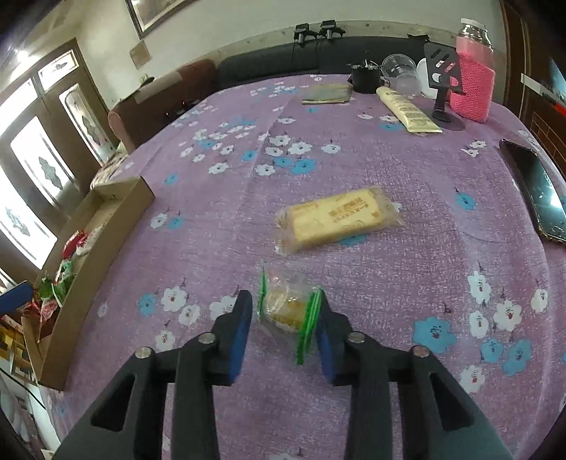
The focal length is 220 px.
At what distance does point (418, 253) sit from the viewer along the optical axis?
12.5 cm

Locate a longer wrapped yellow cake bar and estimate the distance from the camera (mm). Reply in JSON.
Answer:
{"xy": [336, 219], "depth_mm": 147}

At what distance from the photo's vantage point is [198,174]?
0.822ft

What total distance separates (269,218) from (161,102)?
58.05 inches

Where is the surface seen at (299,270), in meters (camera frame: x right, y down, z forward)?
(0.012, 0.020, 0.142)

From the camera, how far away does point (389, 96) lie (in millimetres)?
246

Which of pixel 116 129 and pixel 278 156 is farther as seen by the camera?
pixel 116 129

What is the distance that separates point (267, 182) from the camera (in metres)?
0.20

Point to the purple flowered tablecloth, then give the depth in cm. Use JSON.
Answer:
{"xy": [407, 283], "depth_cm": 11.6}

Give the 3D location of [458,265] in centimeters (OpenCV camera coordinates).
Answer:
(11.9, 1.8, 11.0)

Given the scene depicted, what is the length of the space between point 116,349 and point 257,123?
34.5cm

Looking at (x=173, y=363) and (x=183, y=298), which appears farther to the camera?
(x=183, y=298)

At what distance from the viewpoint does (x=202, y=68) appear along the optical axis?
1.25m

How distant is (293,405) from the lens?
3.60 inches

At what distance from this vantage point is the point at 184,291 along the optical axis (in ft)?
0.50

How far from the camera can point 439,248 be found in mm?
121

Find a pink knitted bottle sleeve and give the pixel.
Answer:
(472, 85)

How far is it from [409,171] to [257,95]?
0.43 m

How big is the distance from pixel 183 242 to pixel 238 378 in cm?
12.8

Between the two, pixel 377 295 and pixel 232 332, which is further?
pixel 377 295

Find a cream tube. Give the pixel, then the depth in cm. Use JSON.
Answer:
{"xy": [407, 111], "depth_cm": 21.6}

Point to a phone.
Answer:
(538,191)
